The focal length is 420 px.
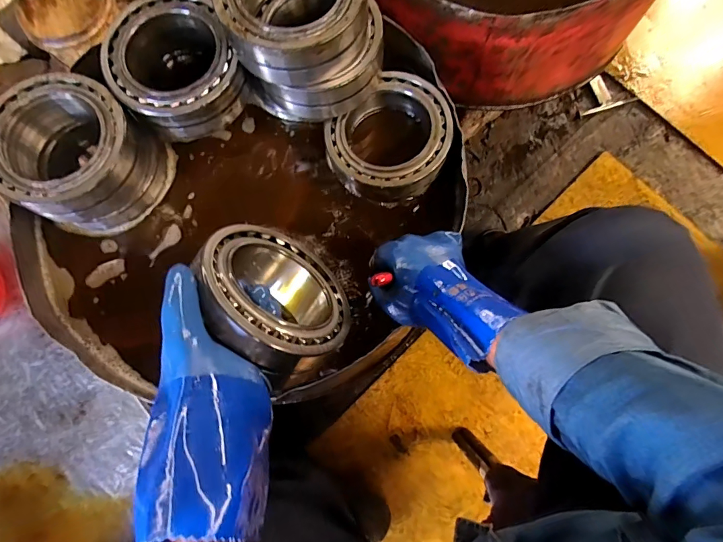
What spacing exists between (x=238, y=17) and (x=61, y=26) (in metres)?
0.58

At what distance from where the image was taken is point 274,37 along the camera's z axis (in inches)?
16.87

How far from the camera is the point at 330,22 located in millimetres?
433

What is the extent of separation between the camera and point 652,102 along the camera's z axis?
0.87 m

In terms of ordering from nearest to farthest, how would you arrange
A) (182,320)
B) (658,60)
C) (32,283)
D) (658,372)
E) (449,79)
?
(658,372) → (182,320) → (32,283) → (449,79) → (658,60)

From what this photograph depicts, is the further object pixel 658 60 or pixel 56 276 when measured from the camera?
pixel 658 60

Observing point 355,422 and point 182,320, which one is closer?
point 182,320

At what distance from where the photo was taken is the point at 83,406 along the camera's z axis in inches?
26.08

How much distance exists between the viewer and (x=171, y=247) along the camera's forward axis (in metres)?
0.53

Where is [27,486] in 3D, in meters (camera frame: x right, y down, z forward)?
(-0.494, 0.320, 0.633)

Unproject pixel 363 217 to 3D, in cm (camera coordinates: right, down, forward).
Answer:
(0.3, -7.0, 55.1)

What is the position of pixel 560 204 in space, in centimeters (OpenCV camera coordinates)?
(40.4, -13.4, 84.7)

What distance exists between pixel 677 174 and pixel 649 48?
0.32m

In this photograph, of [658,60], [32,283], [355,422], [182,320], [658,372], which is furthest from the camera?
[658,60]

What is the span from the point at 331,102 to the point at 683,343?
0.45 m

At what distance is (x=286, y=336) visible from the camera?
367mm

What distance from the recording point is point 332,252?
0.54 m

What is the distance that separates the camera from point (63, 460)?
645mm

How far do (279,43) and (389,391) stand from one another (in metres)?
0.60

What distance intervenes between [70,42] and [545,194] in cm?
90.9

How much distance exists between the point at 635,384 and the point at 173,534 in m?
0.28

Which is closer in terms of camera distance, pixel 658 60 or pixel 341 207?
pixel 341 207

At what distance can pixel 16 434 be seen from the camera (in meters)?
0.65
